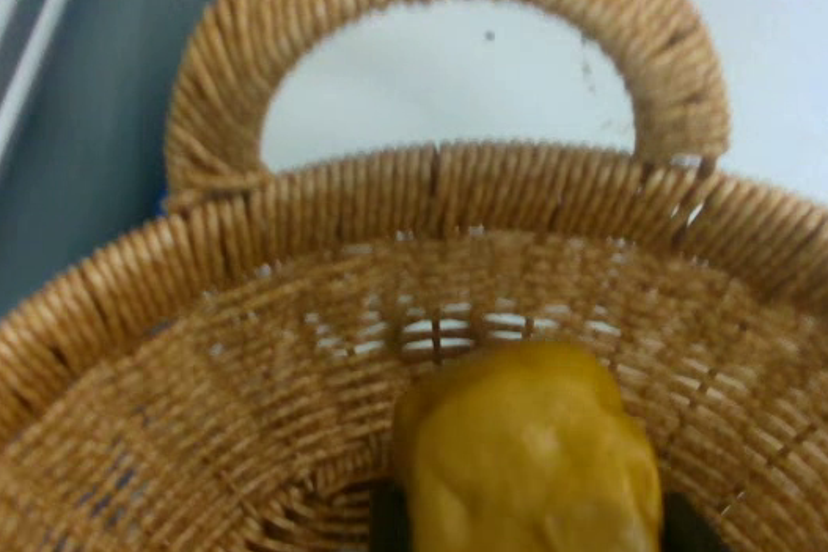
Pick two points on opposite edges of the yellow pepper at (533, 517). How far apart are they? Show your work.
Physical size ≈ 4.2 cm
Edge pixels: (412, 531), (660, 503)
Size in the image = √((660 − 412)² + (531 − 503)²) = 250 px
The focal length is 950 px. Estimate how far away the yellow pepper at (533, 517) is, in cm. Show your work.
Depth = focal length × physical size / size in the image = 950 × 4.2 / 250 = 16.0 cm
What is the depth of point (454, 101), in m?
0.30
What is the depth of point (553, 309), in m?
0.22
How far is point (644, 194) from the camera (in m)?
0.18
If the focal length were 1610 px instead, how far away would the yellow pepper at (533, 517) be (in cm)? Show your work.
Depth = focal length × physical size / size in the image = 1610 × 4.2 / 250 = 27.0 cm
